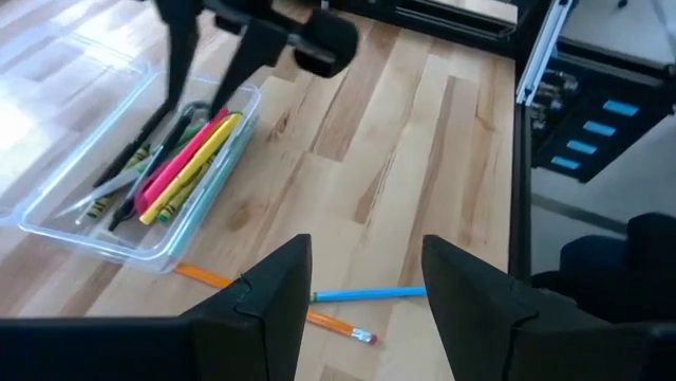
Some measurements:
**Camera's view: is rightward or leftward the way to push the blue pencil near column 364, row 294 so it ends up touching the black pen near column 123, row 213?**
Leftward

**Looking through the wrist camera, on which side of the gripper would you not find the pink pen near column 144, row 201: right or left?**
Right

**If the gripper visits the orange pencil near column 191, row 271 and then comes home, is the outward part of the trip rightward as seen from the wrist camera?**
No

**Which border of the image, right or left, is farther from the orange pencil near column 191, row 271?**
Right

